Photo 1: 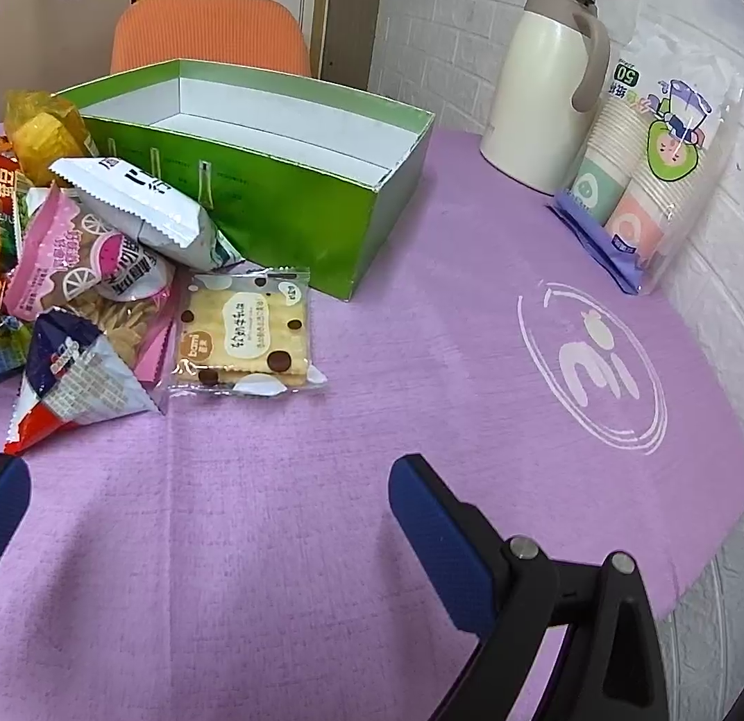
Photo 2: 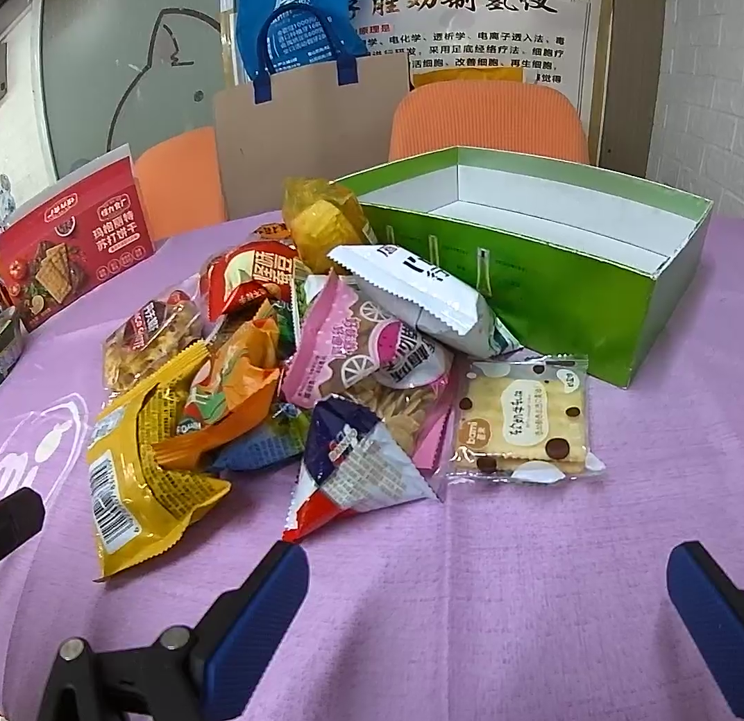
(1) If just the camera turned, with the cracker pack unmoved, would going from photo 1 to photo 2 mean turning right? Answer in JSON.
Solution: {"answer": "no"}
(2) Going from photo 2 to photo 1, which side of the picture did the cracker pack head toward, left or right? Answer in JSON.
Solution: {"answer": "left"}
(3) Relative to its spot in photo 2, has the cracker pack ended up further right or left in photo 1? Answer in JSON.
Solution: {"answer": "left"}
